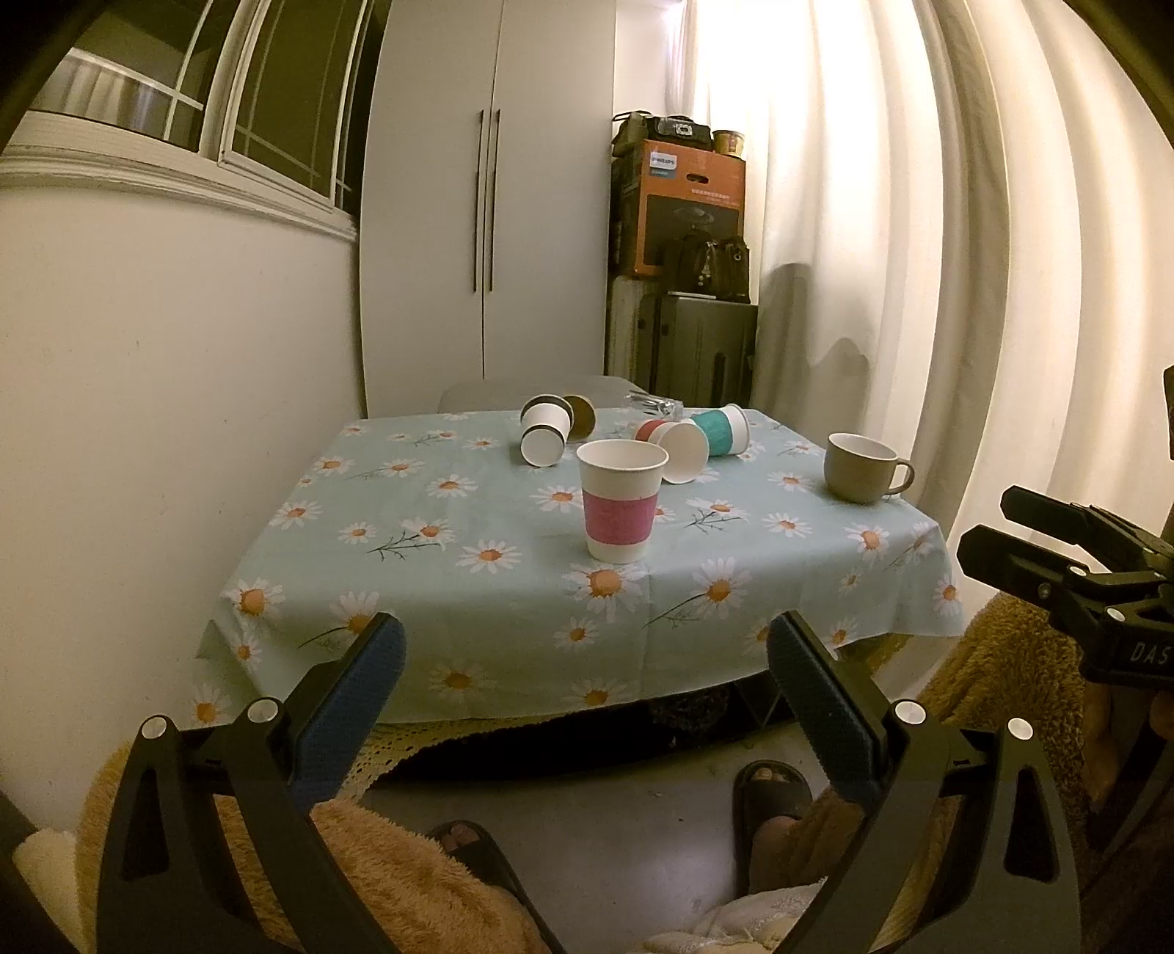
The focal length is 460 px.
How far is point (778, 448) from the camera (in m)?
0.69
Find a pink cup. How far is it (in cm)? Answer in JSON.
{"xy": [621, 475], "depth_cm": 34.3}
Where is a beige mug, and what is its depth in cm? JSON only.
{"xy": [858, 465], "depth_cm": 48.2}
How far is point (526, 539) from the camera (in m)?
0.42
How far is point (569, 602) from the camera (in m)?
0.36
